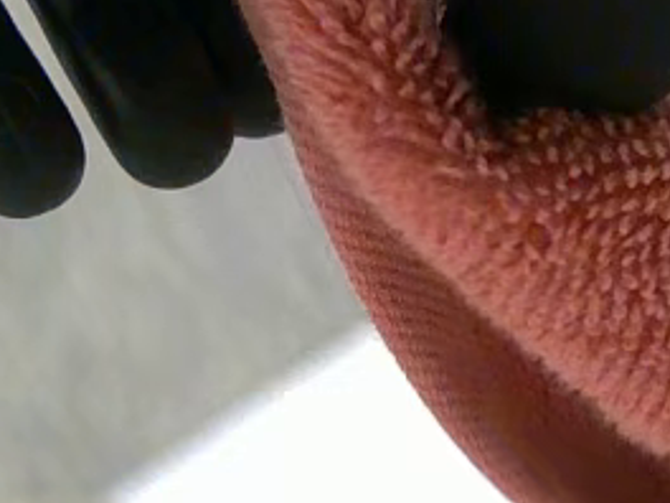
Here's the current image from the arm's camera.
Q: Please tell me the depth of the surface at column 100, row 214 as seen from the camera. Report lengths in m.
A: 0.691 meters
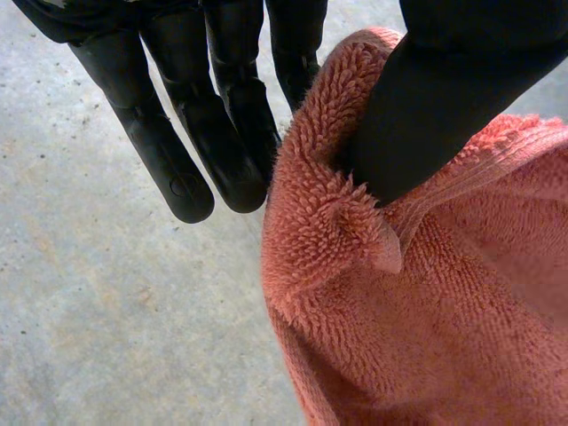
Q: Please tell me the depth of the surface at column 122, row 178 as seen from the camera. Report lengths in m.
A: 0.691 meters
